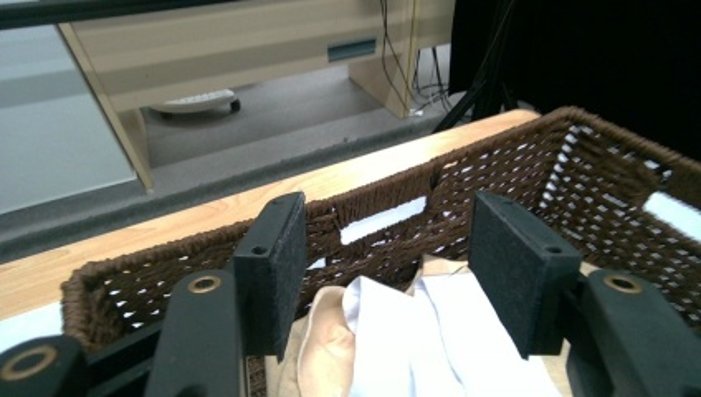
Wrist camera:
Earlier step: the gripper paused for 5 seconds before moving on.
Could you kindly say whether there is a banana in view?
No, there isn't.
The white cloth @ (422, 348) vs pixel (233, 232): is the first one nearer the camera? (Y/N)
N
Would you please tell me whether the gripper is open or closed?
It is open.
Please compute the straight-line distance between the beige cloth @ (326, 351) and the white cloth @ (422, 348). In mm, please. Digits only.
66
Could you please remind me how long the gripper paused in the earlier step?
The gripper paused for 5 seconds.
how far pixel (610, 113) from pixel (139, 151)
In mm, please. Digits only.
1708
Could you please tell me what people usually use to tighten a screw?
A screwdriver.
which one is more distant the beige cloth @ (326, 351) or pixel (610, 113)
pixel (610, 113)
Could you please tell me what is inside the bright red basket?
The basket is actually dark brown, and it holds white and beige fabric.
